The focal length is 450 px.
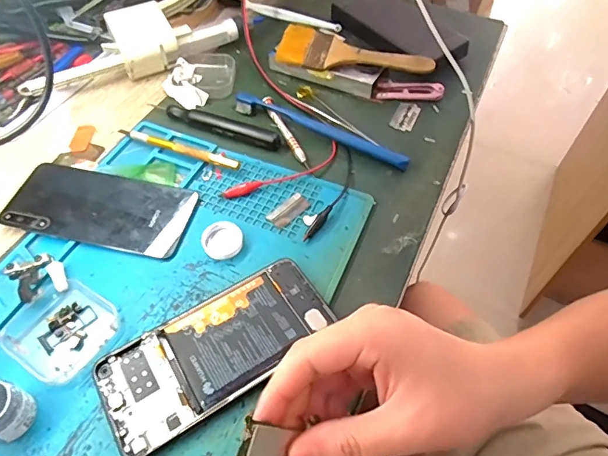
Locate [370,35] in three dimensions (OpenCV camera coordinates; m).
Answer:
(0.079, -0.229, 0.532)

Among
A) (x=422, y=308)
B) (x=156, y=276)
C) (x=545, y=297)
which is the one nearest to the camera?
(x=156, y=276)

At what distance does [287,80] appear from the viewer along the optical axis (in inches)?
19.49

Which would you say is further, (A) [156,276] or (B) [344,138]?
(B) [344,138]

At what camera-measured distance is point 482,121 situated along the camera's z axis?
1.63 meters

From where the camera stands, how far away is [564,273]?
1103 millimetres

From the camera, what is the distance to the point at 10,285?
13.29 inches

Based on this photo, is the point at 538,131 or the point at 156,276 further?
the point at 538,131

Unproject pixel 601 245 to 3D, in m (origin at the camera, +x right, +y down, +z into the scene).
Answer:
(0.644, 0.037, 0.983)

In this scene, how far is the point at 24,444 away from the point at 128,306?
0.10 meters

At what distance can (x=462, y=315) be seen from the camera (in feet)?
2.02

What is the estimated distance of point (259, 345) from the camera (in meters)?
0.30

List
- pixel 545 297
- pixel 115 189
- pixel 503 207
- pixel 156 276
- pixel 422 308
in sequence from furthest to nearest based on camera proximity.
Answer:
pixel 503 207 → pixel 545 297 → pixel 422 308 → pixel 115 189 → pixel 156 276

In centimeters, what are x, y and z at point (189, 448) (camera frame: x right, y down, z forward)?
(-6.9, 13.4, 27.4)

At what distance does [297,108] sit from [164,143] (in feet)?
0.46

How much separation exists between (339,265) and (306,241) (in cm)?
3.3

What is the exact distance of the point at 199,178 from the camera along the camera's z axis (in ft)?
1.33

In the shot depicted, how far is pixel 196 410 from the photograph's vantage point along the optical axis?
11.09 inches

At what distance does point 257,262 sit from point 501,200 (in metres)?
1.75

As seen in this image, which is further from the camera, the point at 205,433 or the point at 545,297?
the point at 545,297

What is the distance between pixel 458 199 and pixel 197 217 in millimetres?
302

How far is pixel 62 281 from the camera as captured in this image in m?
0.34

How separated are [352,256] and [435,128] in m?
0.18
